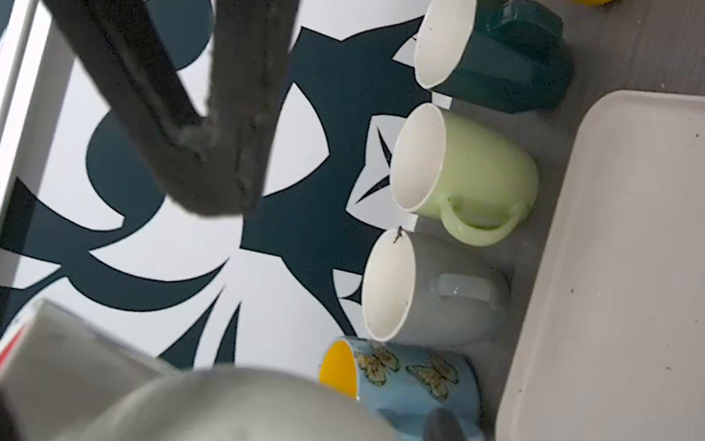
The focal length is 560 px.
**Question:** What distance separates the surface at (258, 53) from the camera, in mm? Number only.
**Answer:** 80

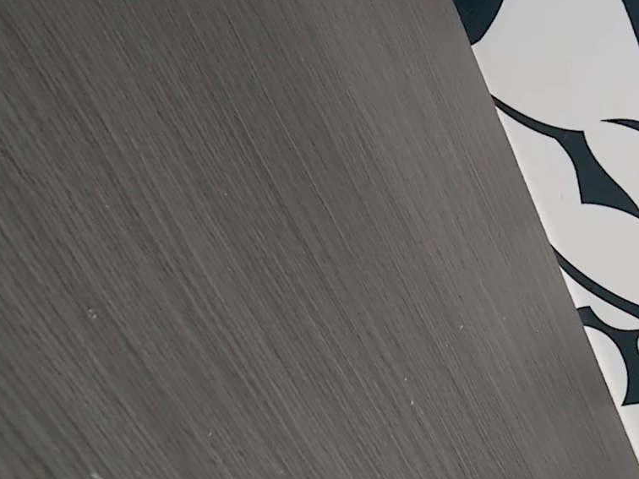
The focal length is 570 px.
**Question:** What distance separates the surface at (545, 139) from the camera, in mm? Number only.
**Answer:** 491

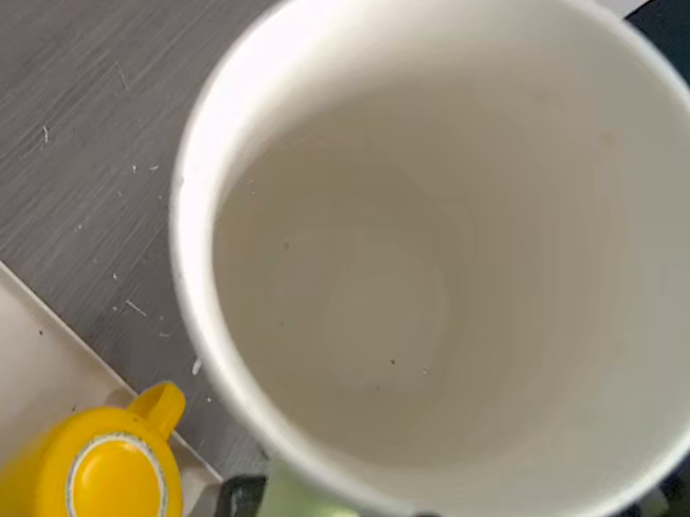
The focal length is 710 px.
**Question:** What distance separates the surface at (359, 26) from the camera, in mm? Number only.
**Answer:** 114

